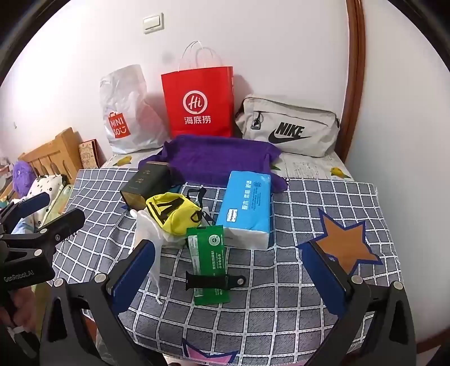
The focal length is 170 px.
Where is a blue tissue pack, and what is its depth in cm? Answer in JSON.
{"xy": [244, 212], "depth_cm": 28.6}
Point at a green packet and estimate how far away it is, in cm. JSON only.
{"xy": [205, 240], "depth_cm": 25.0}
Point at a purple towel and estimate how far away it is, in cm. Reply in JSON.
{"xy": [207, 160], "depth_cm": 51.4}
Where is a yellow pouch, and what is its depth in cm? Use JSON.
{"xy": [171, 205], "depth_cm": 29.9}
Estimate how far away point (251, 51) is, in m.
0.485
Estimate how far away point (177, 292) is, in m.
0.238
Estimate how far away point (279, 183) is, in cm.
40.7
